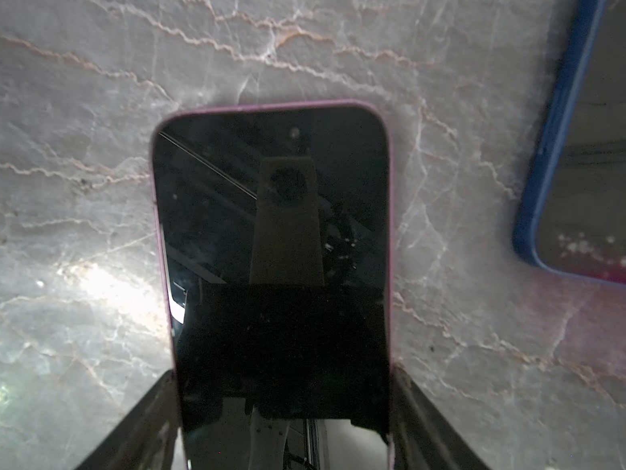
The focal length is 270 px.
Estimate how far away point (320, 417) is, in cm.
8.9
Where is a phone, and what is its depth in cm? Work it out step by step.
Pixel: (289, 158)
Endpoints: (166, 291), (387, 291)
Span in the image = 387 − 166 = 221 px
Real span ≈ 7.1 cm
Distance from the camera = focal length × real span ÷ span in the image = 270 × 7.1 ÷ 221 = 8.7 cm
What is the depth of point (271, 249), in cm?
8.5
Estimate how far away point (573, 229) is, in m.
0.086
